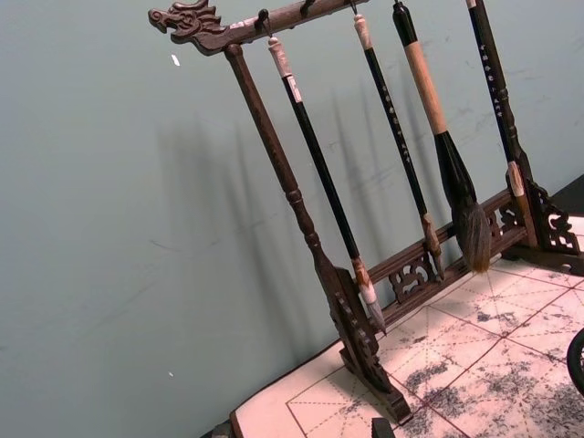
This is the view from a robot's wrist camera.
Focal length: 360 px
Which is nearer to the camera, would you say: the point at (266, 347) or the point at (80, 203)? It looks like the point at (80, 203) is nearer.
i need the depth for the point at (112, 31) 12.5 inches.
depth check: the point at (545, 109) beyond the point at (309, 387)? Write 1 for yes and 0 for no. 1
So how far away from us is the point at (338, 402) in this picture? Looks like 11.4 inches.
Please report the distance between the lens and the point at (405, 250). Looks like 12.2 inches.
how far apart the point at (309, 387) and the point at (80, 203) That's roughly 10.3 inches.
